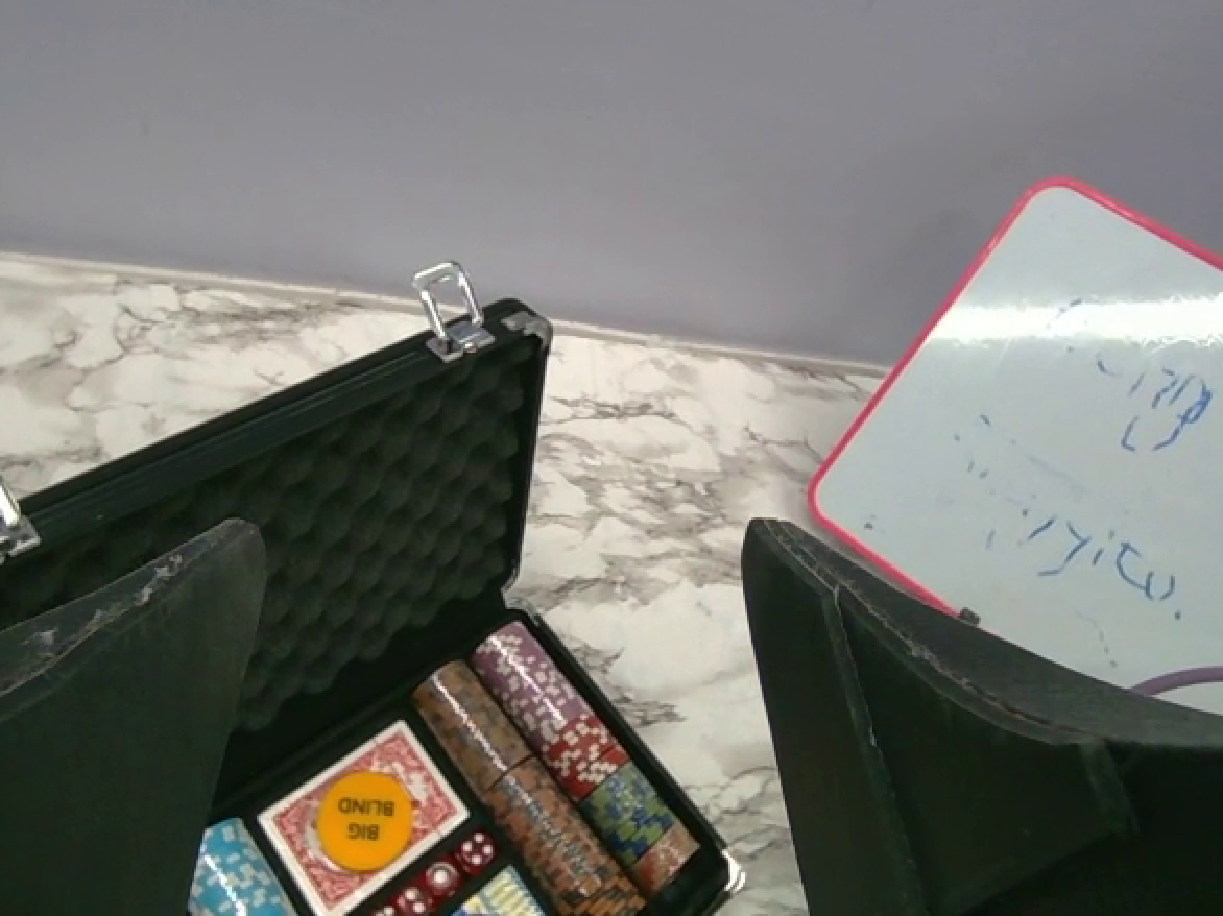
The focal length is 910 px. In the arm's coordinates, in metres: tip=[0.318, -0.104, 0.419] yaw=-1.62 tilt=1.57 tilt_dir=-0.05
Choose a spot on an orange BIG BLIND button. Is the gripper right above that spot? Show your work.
Orange BIG BLIND button: pixel (368, 806)
Spot straight below the gripper: below the image
Error right in the image: about 0.009 m
Error up in the image: about 0.070 m
Image right, in the arm's axes = (cos(yaw), sin(yaw)) = (cos(-1.62), sin(-1.62)) = (-0.049, -0.999)
Image up, in the arm's axes = (-sin(yaw), cos(yaw)) = (0.999, -0.049)
Move = error right * image right + error up * image up = 0.009 * (-0.049, -0.999) + 0.070 * (0.999, -0.049) = (0.069, -0.012) m
New position = tip + move = (0.318, -0.104) + (0.069, -0.012) = (0.387, -0.116) m
Distance to move = sqrt(0.069^2 + (-0.012)^2) = 0.070 m
Lined up (within 0.02 m)? 0.070 >= 0.02, so no
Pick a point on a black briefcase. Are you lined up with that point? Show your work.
Black briefcase: pixel (374, 466)
Spot straight below the gripper: below the image
Error right in the image: about -0.018 m
Error up in the image: about 0.175 m
Image right, in the arm's axes = (cos(yaw), sin(yaw)) = (cos(-1.62), sin(-1.62)) = (-0.049, -0.999)
Image up, in the arm's axes = (-sin(yaw), cos(yaw)) = (0.999, -0.049)
Move = error right * image right + error up * image up = -0.018 * (-0.049, -0.999) + 0.175 * (0.999, -0.049) = (0.176, 0.009) m
New position = tip + move = (0.318, -0.104) + (0.176, 0.009) = (0.494, -0.095) m
Distance to move = sqrt(0.176^2 + 0.009^2) = 0.176 m
Lined up (within 0.02 m)? 0.176 >= 0.02, so no
